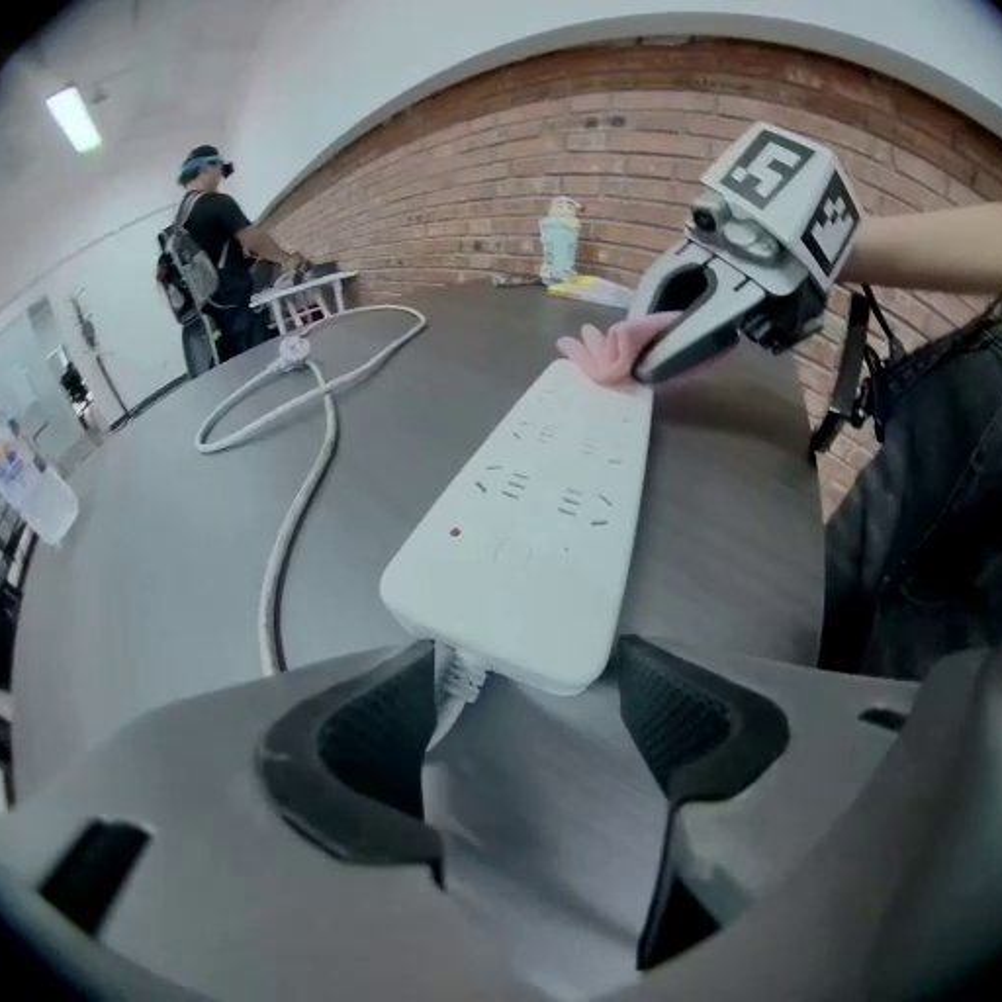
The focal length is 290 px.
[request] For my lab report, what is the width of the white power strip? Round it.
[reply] 8 cm
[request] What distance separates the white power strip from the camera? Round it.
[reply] 11 cm
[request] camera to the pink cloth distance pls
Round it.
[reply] 19 cm
